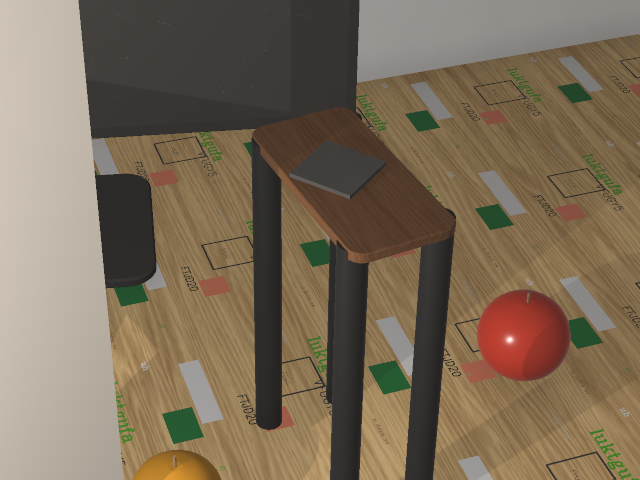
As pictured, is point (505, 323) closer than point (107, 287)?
Yes

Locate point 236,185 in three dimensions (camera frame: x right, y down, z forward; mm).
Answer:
(-83, -54, 1470)

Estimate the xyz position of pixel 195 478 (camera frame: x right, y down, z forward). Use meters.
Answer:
(-0.090, 0.173, 1.071)

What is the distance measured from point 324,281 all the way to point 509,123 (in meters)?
0.334

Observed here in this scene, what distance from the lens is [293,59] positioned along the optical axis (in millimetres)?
1311

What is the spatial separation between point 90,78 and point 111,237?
0.164 metres

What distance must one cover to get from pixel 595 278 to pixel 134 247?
1.398ft

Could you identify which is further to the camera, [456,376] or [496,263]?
[496,263]

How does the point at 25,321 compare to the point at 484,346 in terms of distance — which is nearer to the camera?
the point at 25,321

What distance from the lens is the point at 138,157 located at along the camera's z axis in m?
1.506

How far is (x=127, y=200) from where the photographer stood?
1430 millimetres

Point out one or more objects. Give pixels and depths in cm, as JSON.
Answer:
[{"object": "tile", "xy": [338, 169], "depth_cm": 100.5}]

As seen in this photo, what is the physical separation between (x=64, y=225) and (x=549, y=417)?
0.502 m

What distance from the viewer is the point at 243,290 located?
1.339 meters

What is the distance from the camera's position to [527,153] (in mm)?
1523

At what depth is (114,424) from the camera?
99.4cm

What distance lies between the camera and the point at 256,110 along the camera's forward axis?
133.8 cm

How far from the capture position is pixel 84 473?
1003mm
